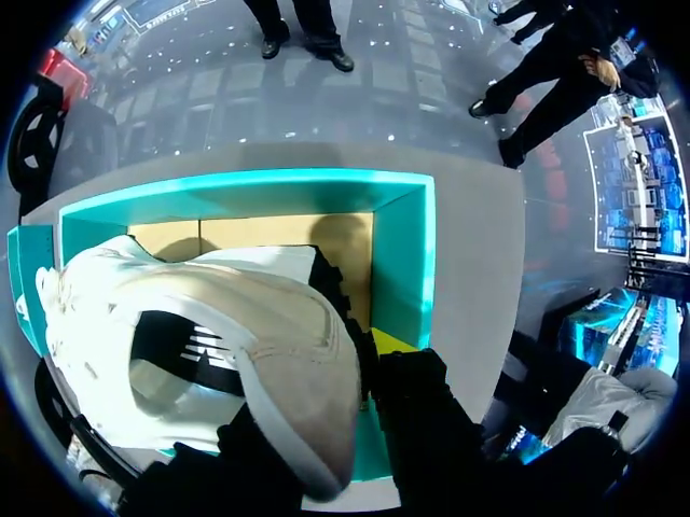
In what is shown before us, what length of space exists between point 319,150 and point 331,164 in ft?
0.076

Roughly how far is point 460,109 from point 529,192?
0.724 metres

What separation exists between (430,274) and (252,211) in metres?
0.168

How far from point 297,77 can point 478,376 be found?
134.3 cm

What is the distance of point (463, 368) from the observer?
310mm

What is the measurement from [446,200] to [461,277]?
11.0cm

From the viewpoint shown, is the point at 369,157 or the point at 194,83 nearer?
the point at 369,157

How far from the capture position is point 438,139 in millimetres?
1060

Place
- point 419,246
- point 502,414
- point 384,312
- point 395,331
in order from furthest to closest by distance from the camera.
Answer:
1. point 502,414
2. point 384,312
3. point 395,331
4. point 419,246

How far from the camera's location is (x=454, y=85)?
1.054 meters

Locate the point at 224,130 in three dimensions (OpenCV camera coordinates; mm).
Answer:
(-598, -558, 867)

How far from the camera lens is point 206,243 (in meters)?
0.237

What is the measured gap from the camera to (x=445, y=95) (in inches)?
41.30

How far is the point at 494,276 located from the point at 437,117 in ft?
3.594

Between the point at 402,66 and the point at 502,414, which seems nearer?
the point at 402,66

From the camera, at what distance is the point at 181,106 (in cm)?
79.6

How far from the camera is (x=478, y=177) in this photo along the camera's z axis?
0.290 metres

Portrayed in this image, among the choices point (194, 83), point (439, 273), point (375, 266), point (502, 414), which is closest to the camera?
point (375, 266)

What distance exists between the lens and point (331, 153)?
0.259 meters

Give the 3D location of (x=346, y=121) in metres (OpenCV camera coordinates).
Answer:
(-0.018, -0.602, 0.969)

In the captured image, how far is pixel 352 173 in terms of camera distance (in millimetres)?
124

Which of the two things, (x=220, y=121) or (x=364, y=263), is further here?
(x=220, y=121)

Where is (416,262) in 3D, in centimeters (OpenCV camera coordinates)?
(4.3, 0.9, 14.5)
